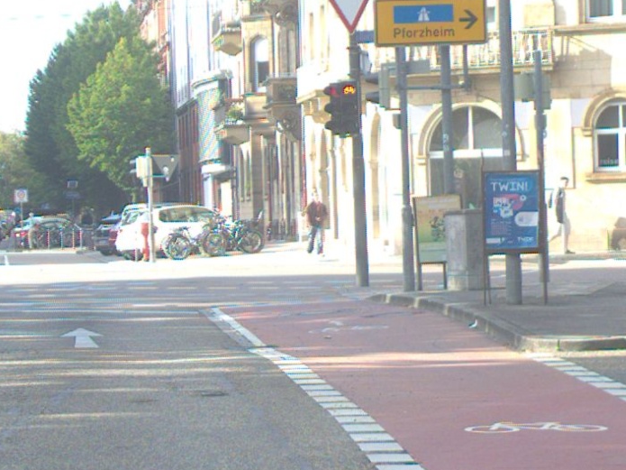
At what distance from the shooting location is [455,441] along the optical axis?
18.7 m

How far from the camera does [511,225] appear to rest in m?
34.9

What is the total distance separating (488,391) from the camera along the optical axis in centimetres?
2312

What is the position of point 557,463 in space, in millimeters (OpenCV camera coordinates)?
(1366, 1266, 17342)

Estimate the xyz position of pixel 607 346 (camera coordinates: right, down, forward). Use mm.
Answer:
(2687, 1011, 28270)

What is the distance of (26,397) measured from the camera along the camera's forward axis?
2356cm

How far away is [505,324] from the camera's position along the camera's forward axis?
108 feet

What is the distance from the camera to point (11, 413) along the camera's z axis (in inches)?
850

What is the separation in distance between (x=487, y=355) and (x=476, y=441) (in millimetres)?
9145

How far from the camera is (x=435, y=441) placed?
1876cm

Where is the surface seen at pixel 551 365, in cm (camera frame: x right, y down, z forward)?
(201, 110, 2615)

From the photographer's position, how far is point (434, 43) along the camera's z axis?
135 feet

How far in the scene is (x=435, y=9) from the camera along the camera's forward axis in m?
41.1

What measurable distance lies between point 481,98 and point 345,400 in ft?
186
